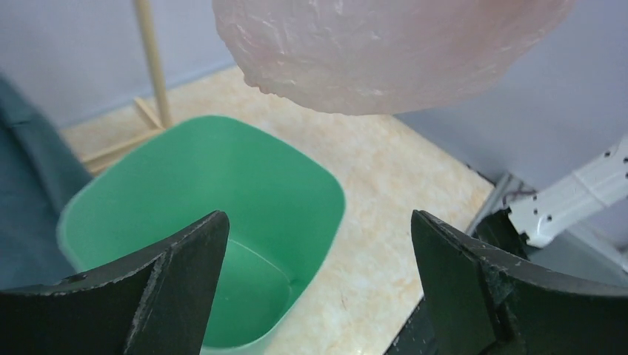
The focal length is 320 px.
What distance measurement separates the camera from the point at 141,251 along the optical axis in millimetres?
96

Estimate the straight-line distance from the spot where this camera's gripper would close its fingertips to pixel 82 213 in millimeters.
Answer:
224

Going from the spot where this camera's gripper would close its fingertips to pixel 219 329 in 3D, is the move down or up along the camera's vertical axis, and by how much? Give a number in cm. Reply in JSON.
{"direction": "down", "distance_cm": 20.0}

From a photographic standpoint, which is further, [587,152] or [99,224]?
[587,152]

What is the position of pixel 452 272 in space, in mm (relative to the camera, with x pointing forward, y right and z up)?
(103, 43, -31)

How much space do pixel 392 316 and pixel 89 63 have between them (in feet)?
2.399

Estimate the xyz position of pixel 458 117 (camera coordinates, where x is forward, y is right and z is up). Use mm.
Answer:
(810, 353, 154)

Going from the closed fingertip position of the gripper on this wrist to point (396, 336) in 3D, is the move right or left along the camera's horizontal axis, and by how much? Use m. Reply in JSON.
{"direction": "right", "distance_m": 0.122}

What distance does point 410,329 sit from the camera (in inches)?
20.03

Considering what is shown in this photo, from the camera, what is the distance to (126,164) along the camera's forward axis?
0.298 m

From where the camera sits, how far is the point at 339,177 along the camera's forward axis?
685 millimetres

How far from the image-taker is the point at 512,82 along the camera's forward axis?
0.690 metres

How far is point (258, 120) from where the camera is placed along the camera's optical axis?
74.4cm

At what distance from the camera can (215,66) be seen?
84.8cm

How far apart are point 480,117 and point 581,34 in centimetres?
24.4

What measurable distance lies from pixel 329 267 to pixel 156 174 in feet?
1.067

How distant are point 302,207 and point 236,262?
0.192 metres

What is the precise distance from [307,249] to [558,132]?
0.611 metres

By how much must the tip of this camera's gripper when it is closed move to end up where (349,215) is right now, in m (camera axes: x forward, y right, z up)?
(0.479, 0.059, -0.055)

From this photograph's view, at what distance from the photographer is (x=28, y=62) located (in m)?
0.547

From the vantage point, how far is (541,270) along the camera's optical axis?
8.1 centimetres

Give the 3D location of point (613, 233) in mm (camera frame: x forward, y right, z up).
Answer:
(705, 656, -125)

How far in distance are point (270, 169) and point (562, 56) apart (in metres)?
0.614

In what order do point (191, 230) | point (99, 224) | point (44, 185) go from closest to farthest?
point (191, 230) < point (99, 224) < point (44, 185)

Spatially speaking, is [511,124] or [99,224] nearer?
[99,224]

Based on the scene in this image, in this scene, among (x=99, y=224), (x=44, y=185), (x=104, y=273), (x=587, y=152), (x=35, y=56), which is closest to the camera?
(x=104, y=273)

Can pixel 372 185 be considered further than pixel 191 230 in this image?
Yes
